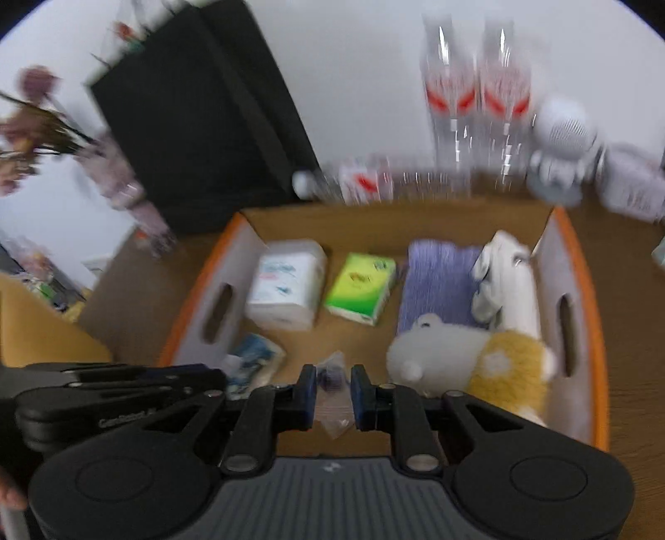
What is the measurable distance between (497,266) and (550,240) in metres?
0.057

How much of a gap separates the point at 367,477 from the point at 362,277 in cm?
25.0

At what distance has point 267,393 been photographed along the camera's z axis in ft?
0.297

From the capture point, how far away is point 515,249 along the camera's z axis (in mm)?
249

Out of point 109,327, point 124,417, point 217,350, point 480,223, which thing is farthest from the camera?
point 109,327

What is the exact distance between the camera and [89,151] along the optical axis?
0.343 m

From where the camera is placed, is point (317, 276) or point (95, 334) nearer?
point (317, 276)

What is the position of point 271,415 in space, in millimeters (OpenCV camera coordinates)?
(-17, 31, 76)

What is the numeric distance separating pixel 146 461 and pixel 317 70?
1.385 ft

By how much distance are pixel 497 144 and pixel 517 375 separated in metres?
0.271

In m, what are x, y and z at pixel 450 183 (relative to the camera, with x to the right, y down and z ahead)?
(0.128, -0.128, 0.308)

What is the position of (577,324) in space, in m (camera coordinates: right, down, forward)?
(0.167, 0.017, 0.164)

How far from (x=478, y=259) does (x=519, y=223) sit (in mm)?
54

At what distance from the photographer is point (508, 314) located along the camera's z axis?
216 millimetres

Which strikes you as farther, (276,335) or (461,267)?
(276,335)

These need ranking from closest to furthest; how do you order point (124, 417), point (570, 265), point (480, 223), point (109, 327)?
point (124, 417), point (570, 265), point (480, 223), point (109, 327)

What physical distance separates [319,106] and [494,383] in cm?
39.1

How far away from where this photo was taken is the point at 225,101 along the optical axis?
0.264m

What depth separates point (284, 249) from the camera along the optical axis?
1.030 ft

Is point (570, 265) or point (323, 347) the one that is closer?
point (570, 265)

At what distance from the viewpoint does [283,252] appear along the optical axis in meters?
0.311

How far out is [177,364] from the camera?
253mm

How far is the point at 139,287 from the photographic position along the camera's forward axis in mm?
452
